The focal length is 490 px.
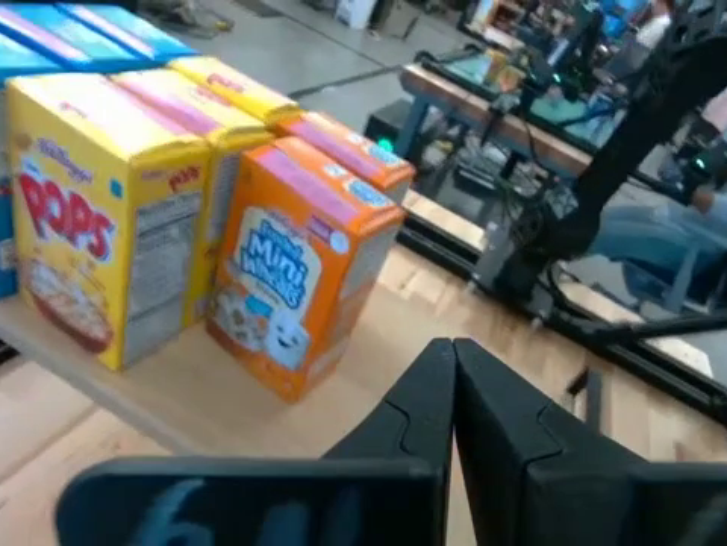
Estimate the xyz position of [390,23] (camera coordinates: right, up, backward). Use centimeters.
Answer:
(30.0, 274.7, -540.8)

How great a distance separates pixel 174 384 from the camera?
268mm

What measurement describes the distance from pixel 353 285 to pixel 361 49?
15.923 feet

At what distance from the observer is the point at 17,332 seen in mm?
267

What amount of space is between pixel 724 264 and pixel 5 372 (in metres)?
2.213

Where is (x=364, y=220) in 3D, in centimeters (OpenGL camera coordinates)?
(0.1, 2.3, -21.8)

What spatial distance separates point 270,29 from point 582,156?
11.055ft

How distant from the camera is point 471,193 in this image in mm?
2725

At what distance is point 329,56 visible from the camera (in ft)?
13.466

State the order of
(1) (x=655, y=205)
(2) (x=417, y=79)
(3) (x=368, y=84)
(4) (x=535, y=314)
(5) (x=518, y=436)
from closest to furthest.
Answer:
1. (5) (x=518, y=436)
2. (4) (x=535, y=314)
3. (2) (x=417, y=79)
4. (1) (x=655, y=205)
5. (3) (x=368, y=84)

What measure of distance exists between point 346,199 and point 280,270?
5.0 cm

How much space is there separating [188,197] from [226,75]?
9.9 cm

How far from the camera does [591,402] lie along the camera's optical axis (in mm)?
314

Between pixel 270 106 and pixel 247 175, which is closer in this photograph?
pixel 247 175

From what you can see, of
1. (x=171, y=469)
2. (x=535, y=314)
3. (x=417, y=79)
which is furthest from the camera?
(x=417, y=79)

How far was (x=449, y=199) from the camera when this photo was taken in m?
2.634

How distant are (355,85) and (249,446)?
3812mm

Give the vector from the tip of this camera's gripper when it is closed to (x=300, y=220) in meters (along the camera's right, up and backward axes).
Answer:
(-0.049, 0.044, -0.120)

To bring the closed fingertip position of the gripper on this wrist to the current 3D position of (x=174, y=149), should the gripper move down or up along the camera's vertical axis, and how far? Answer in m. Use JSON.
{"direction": "up", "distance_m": 0.072}

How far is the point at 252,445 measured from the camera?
0.833ft

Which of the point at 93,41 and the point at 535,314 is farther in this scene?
the point at 535,314

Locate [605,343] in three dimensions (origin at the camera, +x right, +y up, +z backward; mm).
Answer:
(347, -101, -672)

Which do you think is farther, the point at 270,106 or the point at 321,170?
the point at 270,106

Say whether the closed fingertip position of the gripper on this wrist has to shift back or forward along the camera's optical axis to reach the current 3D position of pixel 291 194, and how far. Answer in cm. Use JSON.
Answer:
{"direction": "forward", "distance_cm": 11.9}

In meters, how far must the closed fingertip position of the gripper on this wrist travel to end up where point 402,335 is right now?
0.248

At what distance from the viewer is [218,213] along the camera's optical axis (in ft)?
0.849

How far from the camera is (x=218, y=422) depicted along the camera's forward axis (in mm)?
259
